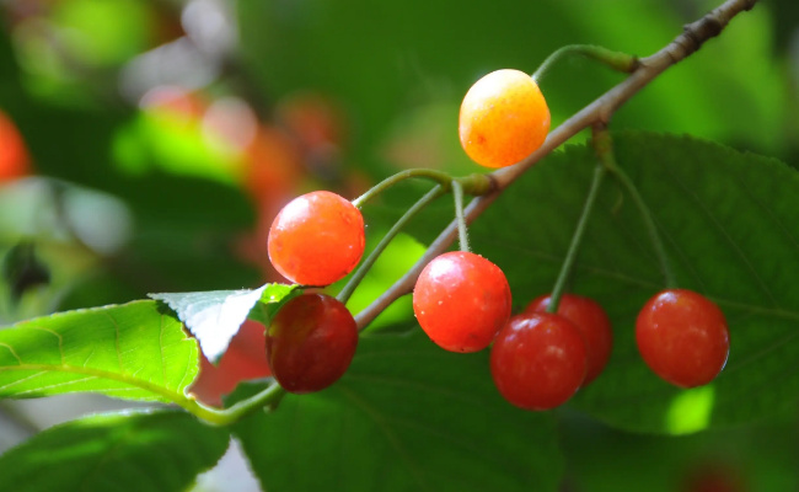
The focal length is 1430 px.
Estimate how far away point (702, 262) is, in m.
0.23
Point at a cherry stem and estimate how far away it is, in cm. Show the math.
Location: (638, 199)
Edge pixels: (598, 132), (676, 285)
Size in pixels = sqrt((676 - 598)**2 + (285 - 132)**2) = 172 px
True size ~ 2.6 cm
Depth = focal length * true size / size in pixels = 1430 * 2.6 / 172 = 21.6 cm
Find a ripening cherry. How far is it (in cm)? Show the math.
Location: (503, 118)
Edge pixels: (481, 165), (525, 74)
Size in pixels = sqrt((525 - 481)**2 + (165 - 74)**2) = 101 px
True size ~ 1.4 cm
Depth = focal length * true size / size in pixels = 1430 * 1.4 / 101 = 19.8 cm
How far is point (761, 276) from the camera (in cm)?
22.9
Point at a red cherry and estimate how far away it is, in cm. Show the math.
Location: (461, 300)
Edge pixels: (450, 252), (473, 351)
Size in pixels = sqrt((473 - 450)**2 + (351 - 252)**2) = 102 px
True size ~ 1.3 cm
Depth = focal length * true size / size in pixels = 1430 * 1.3 / 102 = 18.2 cm
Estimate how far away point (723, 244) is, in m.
0.23
